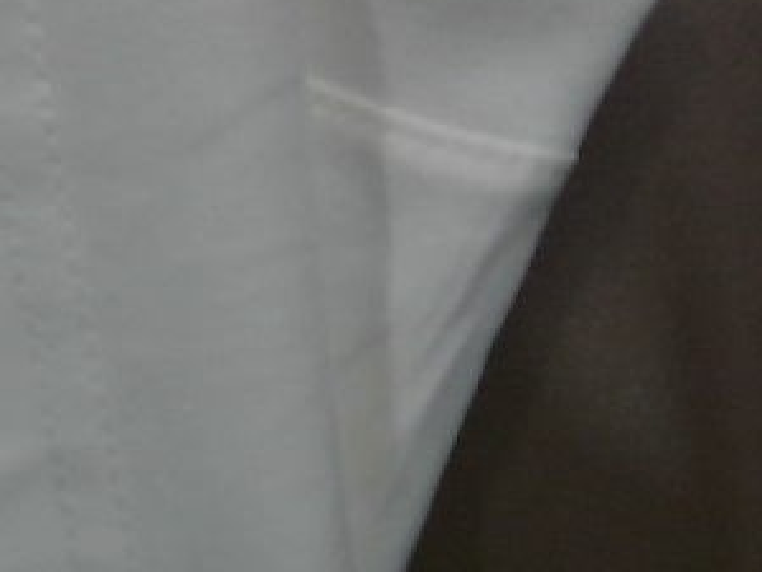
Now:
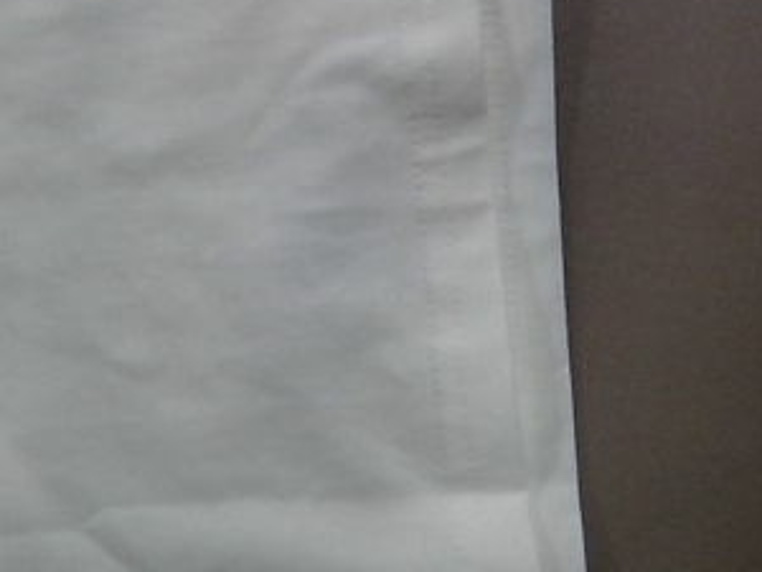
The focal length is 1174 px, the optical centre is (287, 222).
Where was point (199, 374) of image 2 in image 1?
out of view
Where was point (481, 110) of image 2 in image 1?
out of view
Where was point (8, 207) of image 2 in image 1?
out of view
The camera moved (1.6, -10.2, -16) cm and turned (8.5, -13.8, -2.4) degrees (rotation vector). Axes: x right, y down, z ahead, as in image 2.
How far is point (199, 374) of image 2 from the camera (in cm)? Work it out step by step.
Same point in image 1: out of view, so can't triangulate
Depth by eye ~ 29.8 cm
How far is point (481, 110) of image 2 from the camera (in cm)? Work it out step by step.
Same point in image 1: out of view, so can't triangulate
Depth by eye ~ 28.9 cm
